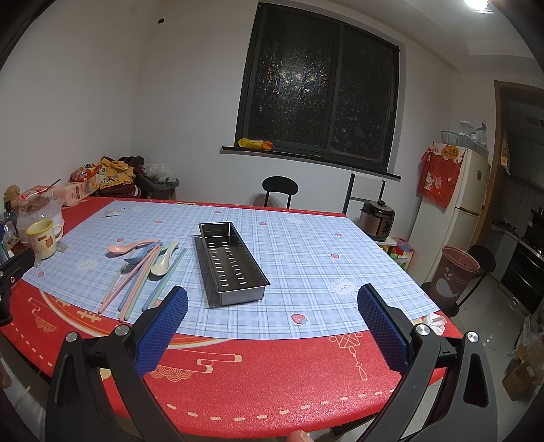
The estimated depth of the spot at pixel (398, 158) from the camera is 1.62 m.
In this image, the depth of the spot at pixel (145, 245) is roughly 0.49 m.
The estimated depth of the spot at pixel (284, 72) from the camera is 1.35 m.
